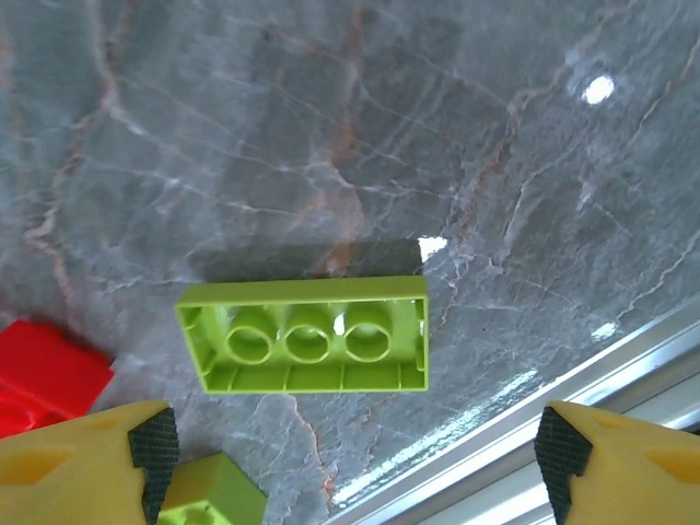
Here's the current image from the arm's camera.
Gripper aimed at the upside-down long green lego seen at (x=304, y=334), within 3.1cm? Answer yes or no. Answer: Yes.
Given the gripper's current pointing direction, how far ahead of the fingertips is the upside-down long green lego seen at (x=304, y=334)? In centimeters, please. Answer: 2.9cm.
